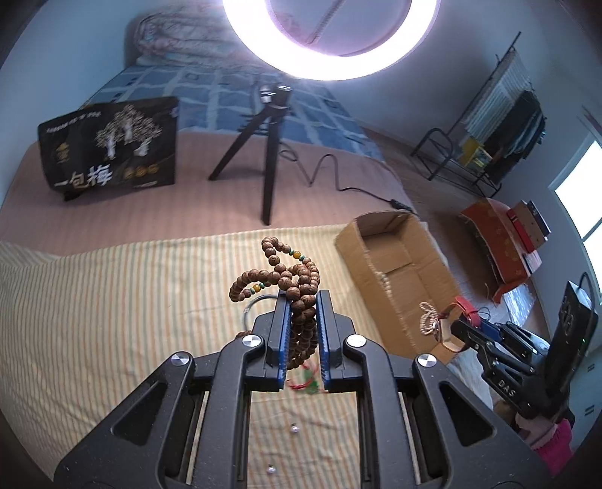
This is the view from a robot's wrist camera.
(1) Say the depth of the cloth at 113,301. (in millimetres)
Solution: 197 millimetres
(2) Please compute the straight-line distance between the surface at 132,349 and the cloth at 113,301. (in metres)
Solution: 0.06 metres
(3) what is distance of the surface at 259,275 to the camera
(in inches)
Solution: 5 inches
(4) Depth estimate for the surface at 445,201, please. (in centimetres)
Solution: 157 centimetres
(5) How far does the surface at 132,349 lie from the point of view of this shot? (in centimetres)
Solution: 18 centimetres
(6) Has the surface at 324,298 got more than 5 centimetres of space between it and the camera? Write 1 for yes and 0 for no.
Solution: 1
